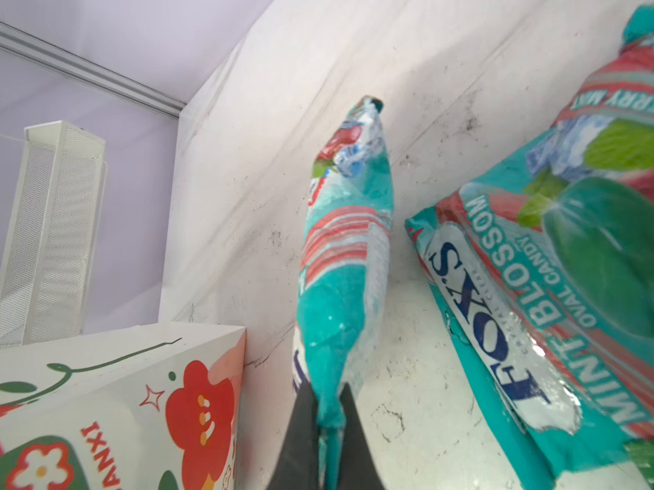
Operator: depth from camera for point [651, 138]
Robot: 9.4 cm
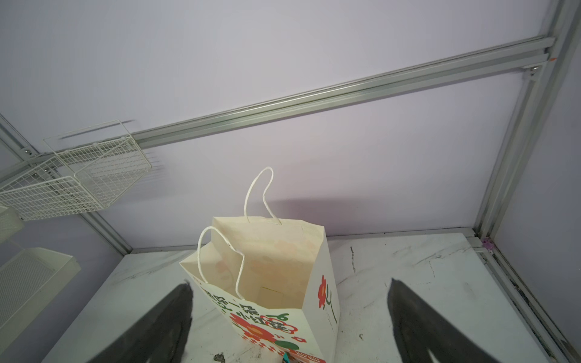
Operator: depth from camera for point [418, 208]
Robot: 52.4 cm
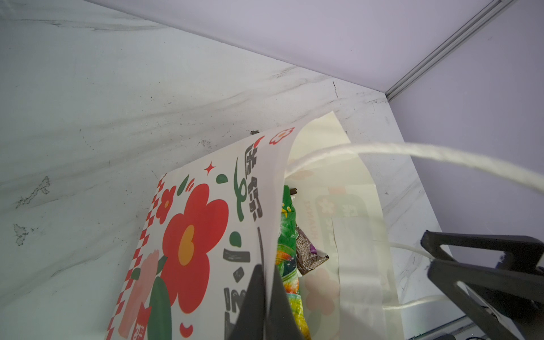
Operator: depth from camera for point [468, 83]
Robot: 59.5 cm
